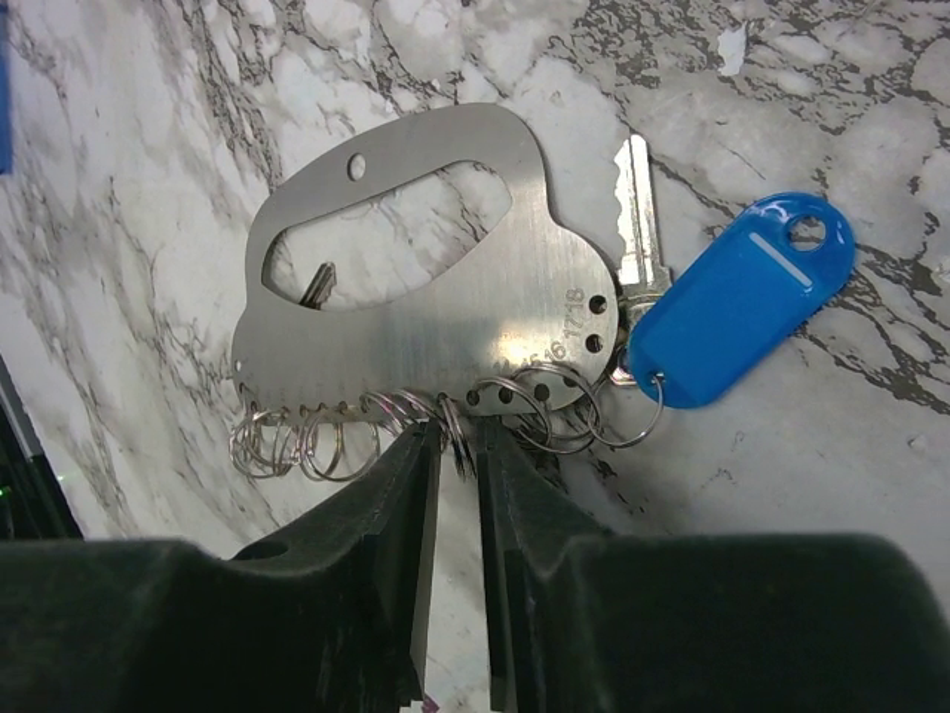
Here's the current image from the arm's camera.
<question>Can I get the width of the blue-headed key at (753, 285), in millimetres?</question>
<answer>That'd be about 22 millimetres.</answer>
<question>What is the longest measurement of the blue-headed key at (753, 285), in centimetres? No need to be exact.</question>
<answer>Roughly 5 centimetres.</answer>
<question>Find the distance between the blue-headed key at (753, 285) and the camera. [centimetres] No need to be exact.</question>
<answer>Roughly 11 centimetres.</answer>
